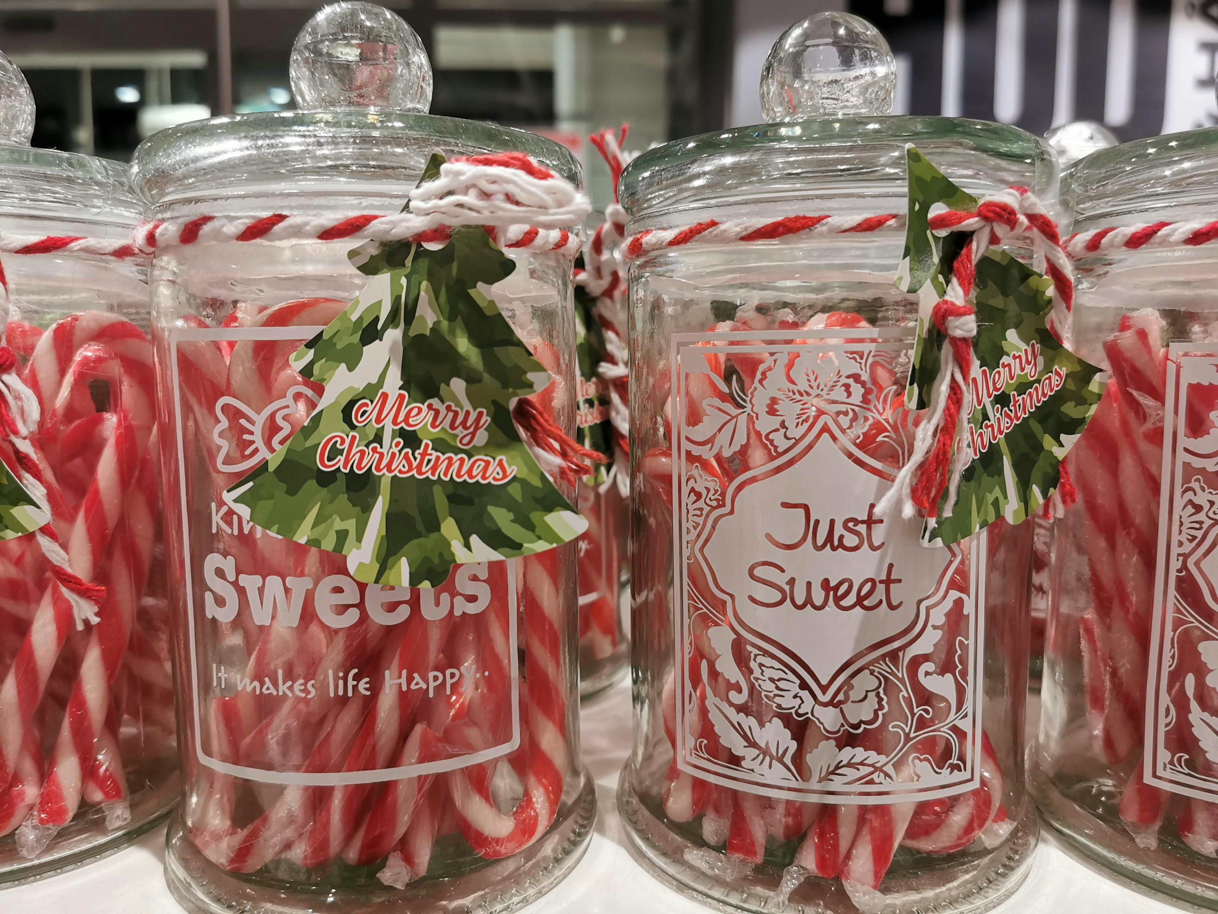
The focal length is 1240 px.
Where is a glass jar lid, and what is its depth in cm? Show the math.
Position in the image: (829, 140)
Opposite edges: (632, 162), (1038, 137)
Apparent size = √((1038 − 632)² + (162 − 137)²) = 407 px
Real size ≈ 9.4 cm
Depth = focal length × real size ÷ apparent size = 1240 × 9.4 ÷ 407 = 28.6 cm
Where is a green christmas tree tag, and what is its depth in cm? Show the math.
Position in the image: (417, 424)
Opposite edges: (388, 581), (439, 157)
Apparent size = √((439 − 388)² + (581 − 157)²) = 427 px
Real size ≈ 9.1 cm
Depth = focal length × real size ÷ apparent size = 1240 × 9.1 ÷ 427 = 26.4 cm
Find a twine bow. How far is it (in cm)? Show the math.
Position in the image: (960, 334)
Opposite edges: (909, 517), (1026, 188)
Apparent size = √((1026 − 909)² + (517 − 188)²) = 349 px
Real size ≈ 7.5 cm
Depth = focal length × real size ÷ apparent size = 1240 × 7.5 ÷ 349 = 26.6 cm
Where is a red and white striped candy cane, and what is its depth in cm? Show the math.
Position in the image: (102, 646)
Opposite edges: (59, 825), (153, 434)
Apparent size = √((153 − 59)² + (825 − 434)²) = 402 px
Real size ≈ 10.3 cm
Depth = focal length × real size ÷ apparent size = 1240 × 10.3 ÷ 402 = 31.8 cm
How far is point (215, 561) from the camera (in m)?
0.284
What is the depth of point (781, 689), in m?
0.286
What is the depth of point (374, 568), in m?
0.261
